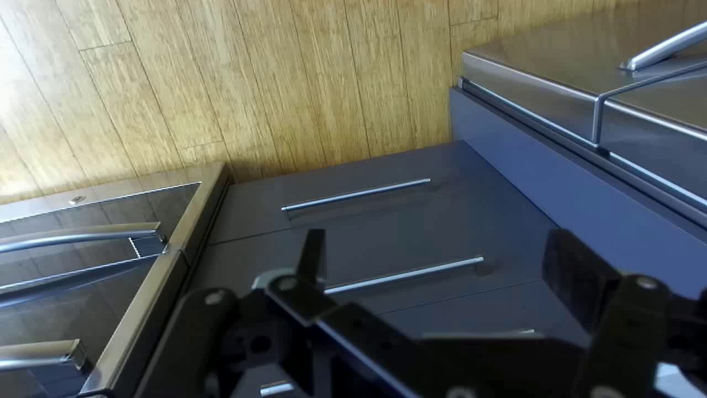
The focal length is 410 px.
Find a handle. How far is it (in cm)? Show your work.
Location: (384, 188)
Opposite edges: (281, 209), (430, 179)
Span in pixels = √((430 - 281)² + (209 - 179)²) = 152 px
True span ≈ 34.3 cm
Distance from the camera = focal length × true span / span in pixels = 410 × 34.3 / 152 = 92.5 cm
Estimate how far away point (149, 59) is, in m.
1.049
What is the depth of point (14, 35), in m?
0.989
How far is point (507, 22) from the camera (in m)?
1.107
